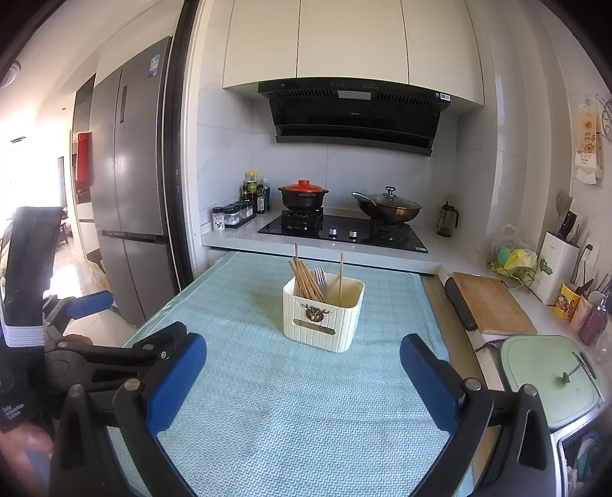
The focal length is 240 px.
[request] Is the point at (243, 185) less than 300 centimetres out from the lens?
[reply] yep
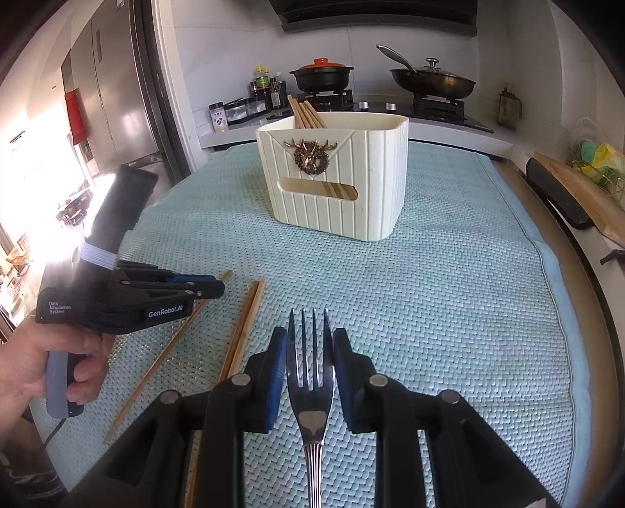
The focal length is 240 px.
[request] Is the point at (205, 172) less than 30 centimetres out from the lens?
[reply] nope
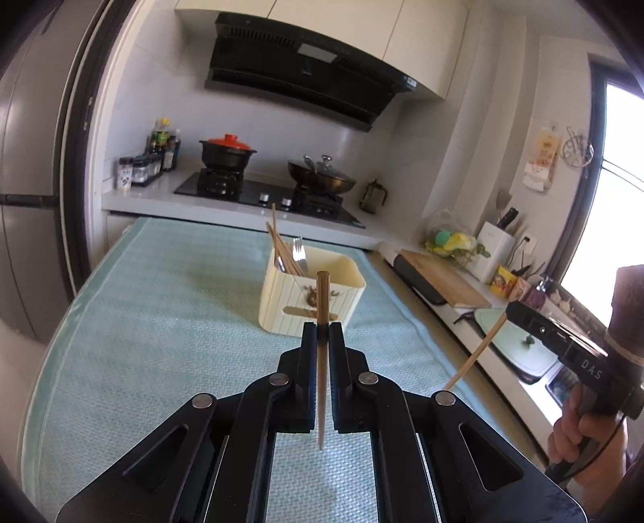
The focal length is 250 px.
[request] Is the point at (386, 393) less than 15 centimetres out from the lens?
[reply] yep
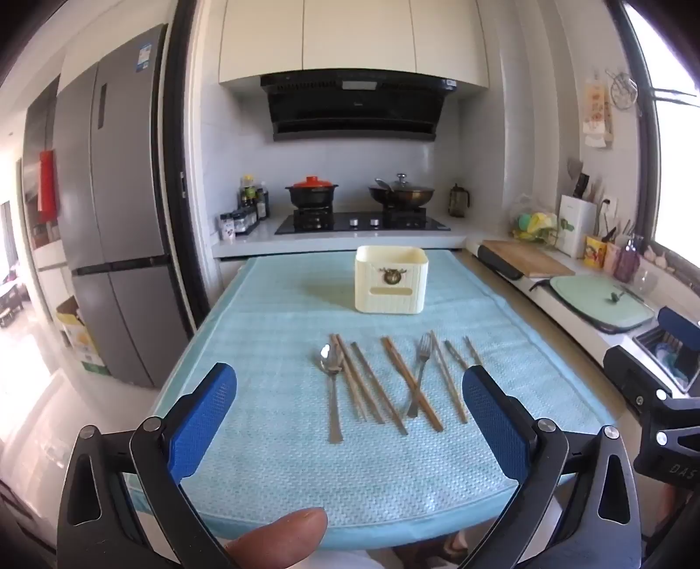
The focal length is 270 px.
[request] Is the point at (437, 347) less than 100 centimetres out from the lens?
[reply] yep
